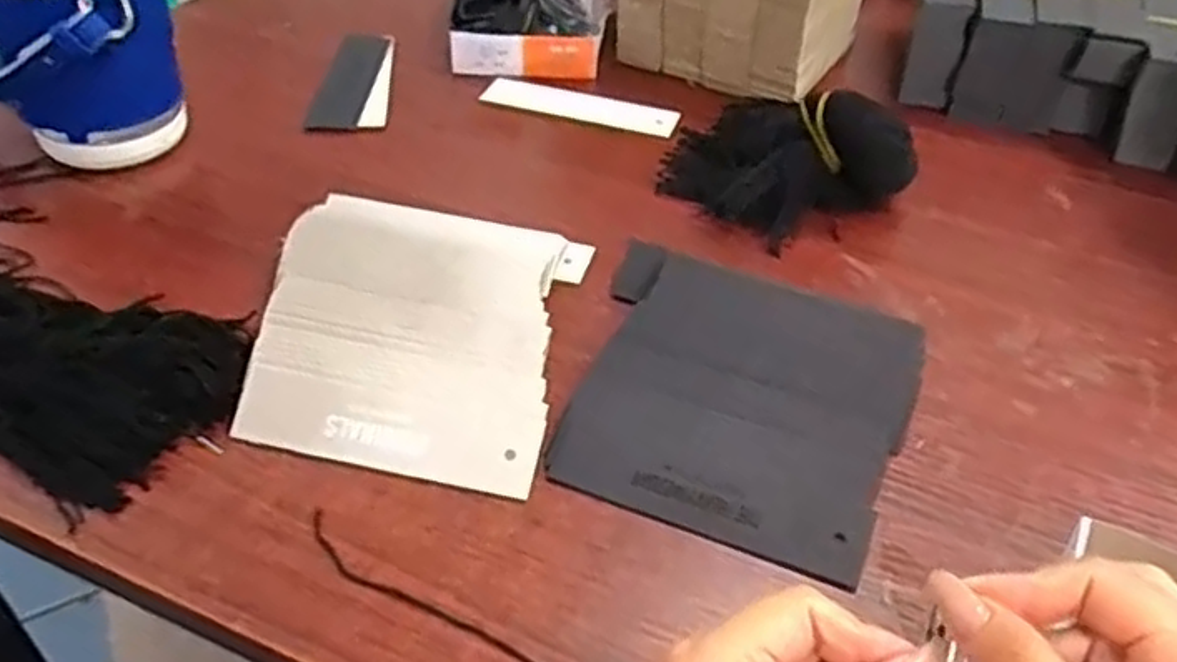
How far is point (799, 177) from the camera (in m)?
0.509
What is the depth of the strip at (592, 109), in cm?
61.7
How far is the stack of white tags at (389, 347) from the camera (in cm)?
43.2
